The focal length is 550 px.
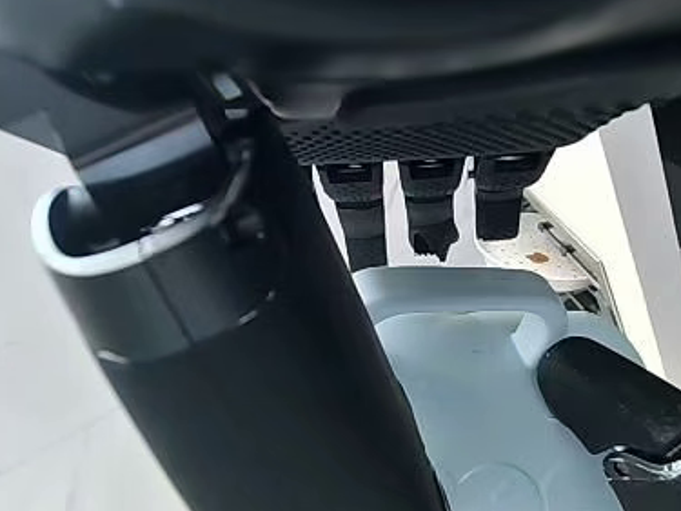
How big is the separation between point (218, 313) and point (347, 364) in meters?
0.019

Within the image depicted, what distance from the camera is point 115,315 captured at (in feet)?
0.192

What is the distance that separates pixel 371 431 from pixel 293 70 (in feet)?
0.151

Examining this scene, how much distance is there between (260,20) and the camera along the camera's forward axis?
4.9 centimetres

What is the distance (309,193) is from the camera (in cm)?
6.7

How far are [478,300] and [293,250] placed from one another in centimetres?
10.2

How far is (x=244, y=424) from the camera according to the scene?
66 millimetres

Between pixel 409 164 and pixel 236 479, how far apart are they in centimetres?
9.4

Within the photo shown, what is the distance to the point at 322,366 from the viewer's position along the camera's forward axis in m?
0.066

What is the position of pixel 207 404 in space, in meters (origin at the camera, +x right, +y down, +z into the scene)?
(-0.016, 0.018, 0.064)

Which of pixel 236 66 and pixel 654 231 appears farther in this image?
pixel 654 231

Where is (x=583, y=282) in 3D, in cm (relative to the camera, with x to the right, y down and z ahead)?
(25.3, 2.9, 56.0)

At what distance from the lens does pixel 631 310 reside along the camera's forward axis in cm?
50.5

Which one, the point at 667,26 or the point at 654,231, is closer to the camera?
the point at 667,26

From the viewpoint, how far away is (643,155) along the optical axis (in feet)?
1.373

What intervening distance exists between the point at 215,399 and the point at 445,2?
0.156 ft

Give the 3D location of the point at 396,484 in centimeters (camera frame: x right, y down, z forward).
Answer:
(0.8, 3.3, 7.7)

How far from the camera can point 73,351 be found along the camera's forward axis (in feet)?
3.097

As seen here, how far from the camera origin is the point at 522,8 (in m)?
0.048

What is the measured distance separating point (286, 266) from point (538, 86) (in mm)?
32
